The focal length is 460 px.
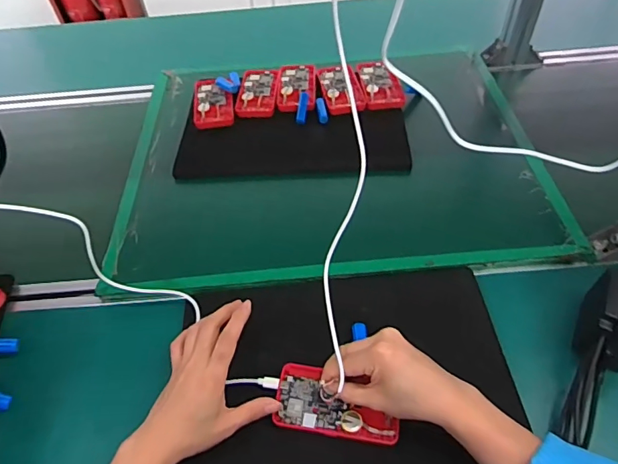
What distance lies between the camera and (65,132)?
817 mm

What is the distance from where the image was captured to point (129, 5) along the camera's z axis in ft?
6.624

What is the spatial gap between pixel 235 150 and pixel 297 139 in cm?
9.8

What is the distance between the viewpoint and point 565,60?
0.827 metres

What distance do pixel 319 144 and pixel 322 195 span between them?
0.097 m

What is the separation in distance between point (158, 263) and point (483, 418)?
16.40 inches

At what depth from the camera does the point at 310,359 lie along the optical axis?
0.510m

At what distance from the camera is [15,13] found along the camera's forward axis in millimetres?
2192

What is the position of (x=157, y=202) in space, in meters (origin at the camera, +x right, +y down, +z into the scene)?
(-0.215, -0.041, 0.652)

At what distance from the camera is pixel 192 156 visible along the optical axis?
704mm

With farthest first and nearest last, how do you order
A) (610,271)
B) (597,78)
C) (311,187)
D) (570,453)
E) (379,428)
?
(597,78), (311,187), (610,271), (379,428), (570,453)

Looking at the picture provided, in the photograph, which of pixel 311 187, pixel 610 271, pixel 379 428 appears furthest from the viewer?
pixel 311 187

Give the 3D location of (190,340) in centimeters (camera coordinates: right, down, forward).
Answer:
(-11.7, 10.7, 45.2)

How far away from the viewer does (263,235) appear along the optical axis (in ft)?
2.080

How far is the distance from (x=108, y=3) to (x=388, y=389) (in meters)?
2.234

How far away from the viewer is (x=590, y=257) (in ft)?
1.855

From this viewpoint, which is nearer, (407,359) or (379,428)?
(407,359)

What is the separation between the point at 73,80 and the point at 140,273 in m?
0.927

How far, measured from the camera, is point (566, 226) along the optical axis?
58.6cm

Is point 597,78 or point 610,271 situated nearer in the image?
point 610,271

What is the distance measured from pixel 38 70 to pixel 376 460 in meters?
1.290

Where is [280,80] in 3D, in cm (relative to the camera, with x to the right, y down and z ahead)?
(-4.9, -26.3, 79.9)
